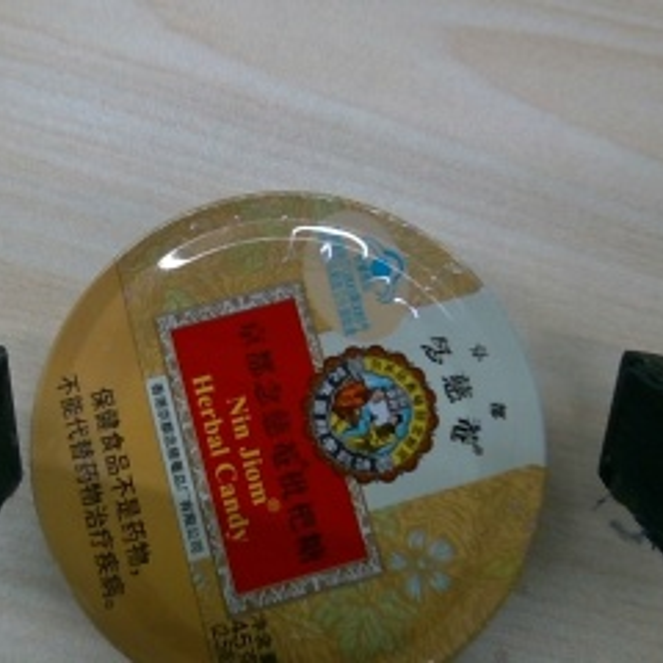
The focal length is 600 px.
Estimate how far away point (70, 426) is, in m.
0.081
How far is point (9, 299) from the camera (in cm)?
10.8
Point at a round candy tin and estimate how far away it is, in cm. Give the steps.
Location: (288, 448)
Edge pixels: (34, 428), (540, 428)
Size in pixels = 540 − 34 = 506 px
True size ≈ 6.9 cm
Distance = focal length × true size ÷ size in pixels = 600 × 6.9 ÷ 506 = 8.2 cm
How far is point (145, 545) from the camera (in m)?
0.079
